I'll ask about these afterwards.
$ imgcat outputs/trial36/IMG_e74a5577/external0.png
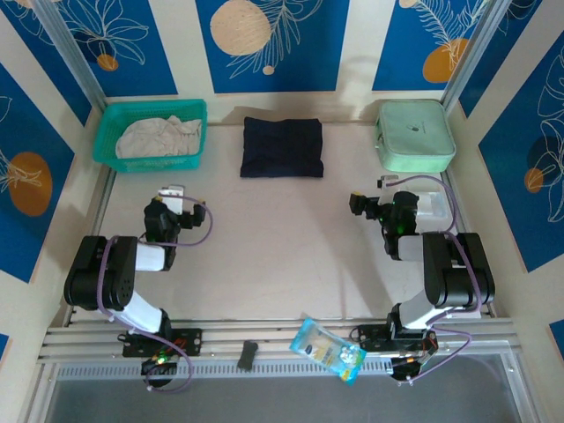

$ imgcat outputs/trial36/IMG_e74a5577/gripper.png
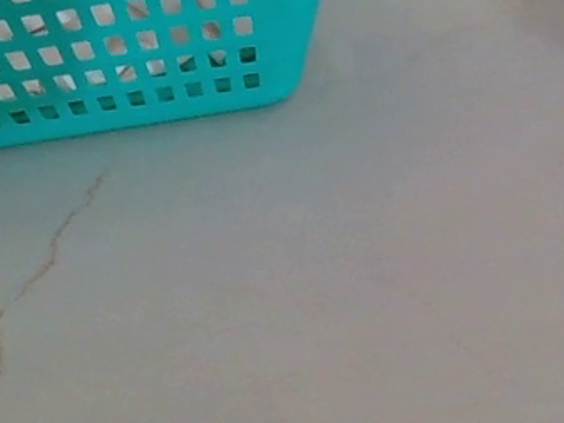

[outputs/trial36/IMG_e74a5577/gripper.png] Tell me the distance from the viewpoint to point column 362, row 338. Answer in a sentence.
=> The range from the camera to point column 362, row 338 is 18.7 cm.
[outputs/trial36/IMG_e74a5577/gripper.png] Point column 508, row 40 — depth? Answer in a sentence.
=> The scene depth at point column 508, row 40 is 27.6 cm.
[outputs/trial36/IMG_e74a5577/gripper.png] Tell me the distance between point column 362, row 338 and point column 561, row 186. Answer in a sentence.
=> A string stretched from point column 362, row 338 to point column 561, row 186 would measure 8.9 cm.
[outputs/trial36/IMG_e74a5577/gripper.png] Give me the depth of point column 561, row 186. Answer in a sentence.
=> The camera sees point column 561, row 186 at a depth of 21.8 cm.
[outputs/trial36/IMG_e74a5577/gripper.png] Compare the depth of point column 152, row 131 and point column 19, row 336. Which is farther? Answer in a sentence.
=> Between point column 152, row 131 and point column 19, row 336, the object deeper in the scene is point column 152, row 131.
